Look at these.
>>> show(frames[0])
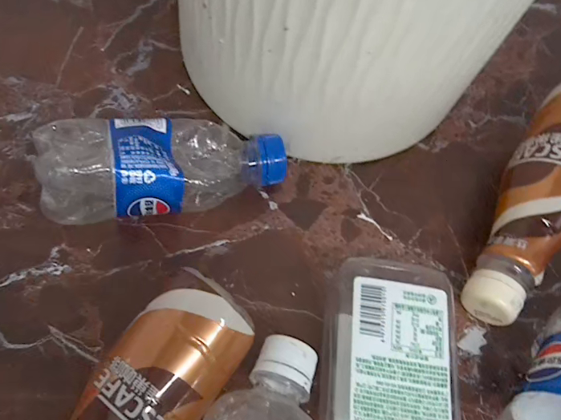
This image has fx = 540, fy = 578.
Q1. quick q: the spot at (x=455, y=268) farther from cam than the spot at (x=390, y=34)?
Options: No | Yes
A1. Yes

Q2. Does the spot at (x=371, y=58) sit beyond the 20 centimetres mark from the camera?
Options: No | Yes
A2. Yes

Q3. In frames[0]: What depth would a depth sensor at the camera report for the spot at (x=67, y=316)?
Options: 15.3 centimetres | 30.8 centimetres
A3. 30.8 centimetres

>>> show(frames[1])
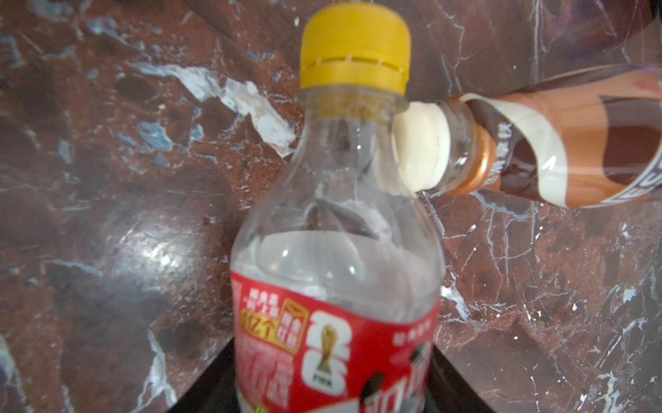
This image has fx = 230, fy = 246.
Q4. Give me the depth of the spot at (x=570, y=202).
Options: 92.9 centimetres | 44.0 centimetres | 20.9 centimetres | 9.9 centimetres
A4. 9.9 centimetres

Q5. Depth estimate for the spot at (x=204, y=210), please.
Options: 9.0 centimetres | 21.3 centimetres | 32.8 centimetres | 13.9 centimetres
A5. 9.0 centimetres

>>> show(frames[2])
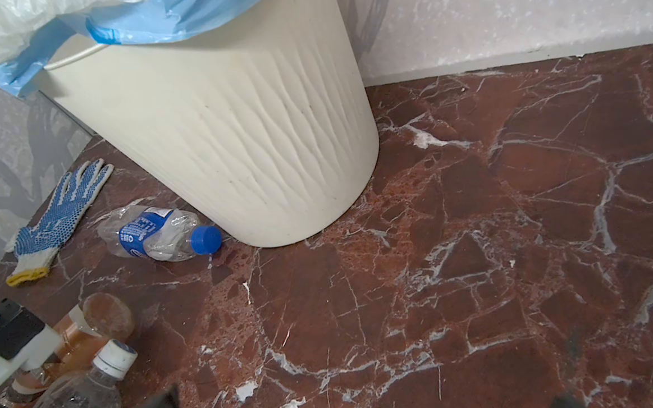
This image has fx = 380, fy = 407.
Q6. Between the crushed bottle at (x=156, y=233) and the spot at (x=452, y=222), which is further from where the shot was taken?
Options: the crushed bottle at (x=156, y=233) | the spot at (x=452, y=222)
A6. the crushed bottle at (x=156, y=233)

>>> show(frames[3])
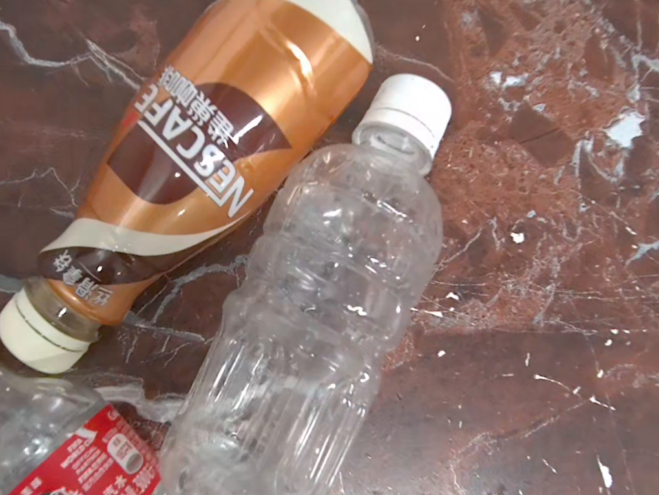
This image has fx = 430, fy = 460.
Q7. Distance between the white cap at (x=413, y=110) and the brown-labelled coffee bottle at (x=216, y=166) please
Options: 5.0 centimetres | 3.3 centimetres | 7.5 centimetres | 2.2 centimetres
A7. 7.5 centimetres

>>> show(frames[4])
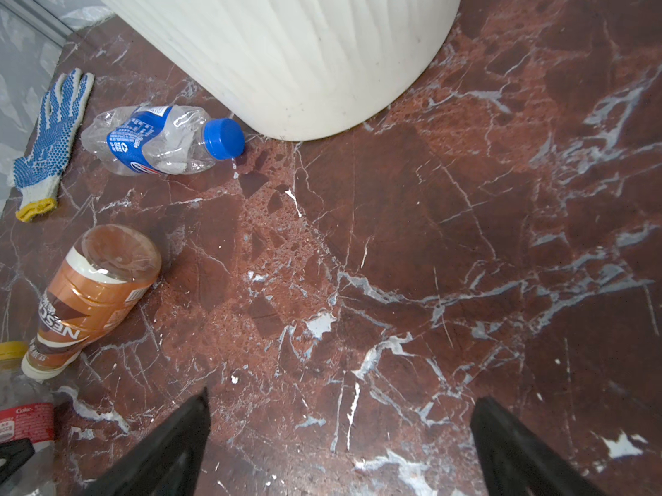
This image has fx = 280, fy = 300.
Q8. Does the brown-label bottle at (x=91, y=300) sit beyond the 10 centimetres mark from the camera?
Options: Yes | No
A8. Yes

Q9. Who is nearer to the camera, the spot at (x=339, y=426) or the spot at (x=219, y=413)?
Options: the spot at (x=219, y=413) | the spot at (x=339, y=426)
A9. the spot at (x=339, y=426)

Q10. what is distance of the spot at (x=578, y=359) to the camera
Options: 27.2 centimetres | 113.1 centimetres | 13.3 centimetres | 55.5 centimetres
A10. 13.3 centimetres

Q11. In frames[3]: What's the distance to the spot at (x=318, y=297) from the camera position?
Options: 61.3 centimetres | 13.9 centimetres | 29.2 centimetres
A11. 13.9 centimetres

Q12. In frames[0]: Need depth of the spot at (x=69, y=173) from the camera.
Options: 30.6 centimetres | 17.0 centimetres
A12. 30.6 centimetres

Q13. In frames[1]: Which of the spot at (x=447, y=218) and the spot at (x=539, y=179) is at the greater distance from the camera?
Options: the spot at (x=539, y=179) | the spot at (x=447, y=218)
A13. the spot at (x=447, y=218)

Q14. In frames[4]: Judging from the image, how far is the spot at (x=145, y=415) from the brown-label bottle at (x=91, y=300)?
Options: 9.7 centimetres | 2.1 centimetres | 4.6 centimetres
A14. 9.7 centimetres

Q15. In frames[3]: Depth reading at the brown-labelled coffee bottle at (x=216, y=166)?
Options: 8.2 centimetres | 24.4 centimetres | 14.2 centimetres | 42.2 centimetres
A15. 14.2 centimetres

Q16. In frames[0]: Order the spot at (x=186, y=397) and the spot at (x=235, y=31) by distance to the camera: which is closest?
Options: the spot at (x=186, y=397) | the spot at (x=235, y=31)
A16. the spot at (x=186, y=397)

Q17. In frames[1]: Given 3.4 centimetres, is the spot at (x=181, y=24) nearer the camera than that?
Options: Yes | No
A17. No

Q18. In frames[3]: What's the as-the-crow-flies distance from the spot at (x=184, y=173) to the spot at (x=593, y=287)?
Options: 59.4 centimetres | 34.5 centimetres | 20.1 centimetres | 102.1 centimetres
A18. 20.1 centimetres

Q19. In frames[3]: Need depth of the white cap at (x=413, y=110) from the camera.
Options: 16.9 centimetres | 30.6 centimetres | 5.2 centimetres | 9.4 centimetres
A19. 16.9 centimetres

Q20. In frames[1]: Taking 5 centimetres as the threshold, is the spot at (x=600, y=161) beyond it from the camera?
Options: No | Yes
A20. Yes

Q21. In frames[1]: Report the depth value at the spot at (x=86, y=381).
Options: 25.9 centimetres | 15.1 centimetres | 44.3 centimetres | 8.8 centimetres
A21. 8.8 centimetres

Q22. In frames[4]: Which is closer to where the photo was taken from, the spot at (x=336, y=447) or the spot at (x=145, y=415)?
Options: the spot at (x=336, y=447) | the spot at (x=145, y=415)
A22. the spot at (x=336, y=447)

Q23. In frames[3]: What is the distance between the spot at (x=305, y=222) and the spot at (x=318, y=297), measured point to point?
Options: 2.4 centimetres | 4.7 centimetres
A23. 2.4 centimetres

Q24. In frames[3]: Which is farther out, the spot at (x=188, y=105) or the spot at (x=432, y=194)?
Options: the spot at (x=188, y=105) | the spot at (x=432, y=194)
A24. the spot at (x=432, y=194)

